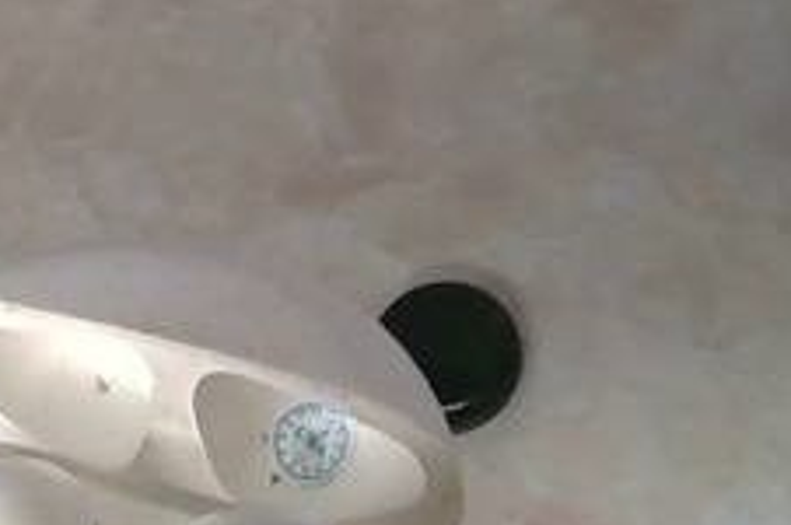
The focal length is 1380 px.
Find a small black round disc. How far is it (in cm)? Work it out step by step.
Location: (449, 323)
Opposite edges: (425, 284), (503, 405)
Span in the image = √((503 - 425)² + (405 - 284)²) = 144 px
Real span ≈ 4.5 cm
Distance from the camera = focal length · real span / span in the image = 1380 · 4.5 / 144 = 43.1 cm
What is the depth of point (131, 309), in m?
0.108
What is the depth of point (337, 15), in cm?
53.7
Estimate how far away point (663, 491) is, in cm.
39.5
